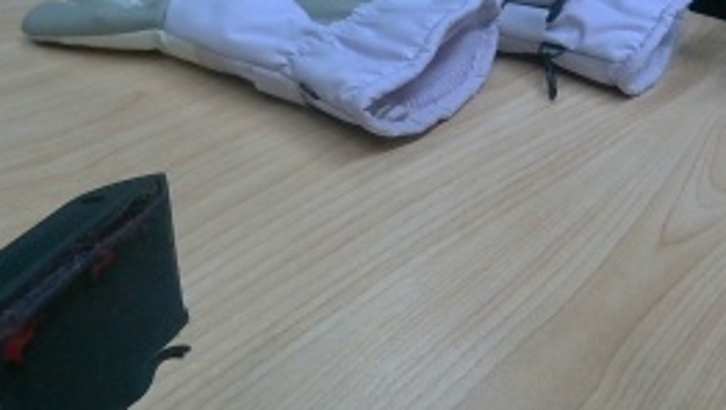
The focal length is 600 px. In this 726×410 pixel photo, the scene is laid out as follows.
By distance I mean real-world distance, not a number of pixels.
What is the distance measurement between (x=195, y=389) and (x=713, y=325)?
0.146m

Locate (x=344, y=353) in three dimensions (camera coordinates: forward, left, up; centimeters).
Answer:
(16.6, 0.5, -4.0)

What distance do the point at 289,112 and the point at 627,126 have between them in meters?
0.154

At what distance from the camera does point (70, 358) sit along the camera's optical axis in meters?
0.068

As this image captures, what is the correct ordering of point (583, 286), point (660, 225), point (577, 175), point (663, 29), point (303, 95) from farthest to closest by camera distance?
point (663, 29), point (303, 95), point (577, 175), point (660, 225), point (583, 286)

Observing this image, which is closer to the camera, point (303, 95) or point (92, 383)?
point (92, 383)

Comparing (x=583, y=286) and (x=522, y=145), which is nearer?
(x=583, y=286)

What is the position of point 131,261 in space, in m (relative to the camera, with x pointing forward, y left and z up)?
(0.079, 0.029, -0.007)

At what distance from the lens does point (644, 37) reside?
27.4 centimetres

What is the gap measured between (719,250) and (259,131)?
18.5 centimetres

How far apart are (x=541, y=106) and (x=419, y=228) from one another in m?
0.112

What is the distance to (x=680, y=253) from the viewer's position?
0.641 ft

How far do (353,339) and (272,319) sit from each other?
0.024 metres

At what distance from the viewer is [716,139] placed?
0.253m

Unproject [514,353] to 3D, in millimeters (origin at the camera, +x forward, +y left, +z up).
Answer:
(165, -42, -41)

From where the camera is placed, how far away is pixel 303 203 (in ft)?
0.725

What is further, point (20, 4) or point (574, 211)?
point (20, 4)

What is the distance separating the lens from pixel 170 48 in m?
0.301

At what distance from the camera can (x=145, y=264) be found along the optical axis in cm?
8.2

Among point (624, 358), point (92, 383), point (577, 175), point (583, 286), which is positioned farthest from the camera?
point (577, 175)

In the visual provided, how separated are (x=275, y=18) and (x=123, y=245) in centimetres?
21.7

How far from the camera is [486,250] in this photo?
19.8 centimetres

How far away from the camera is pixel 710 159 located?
24.1 centimetres
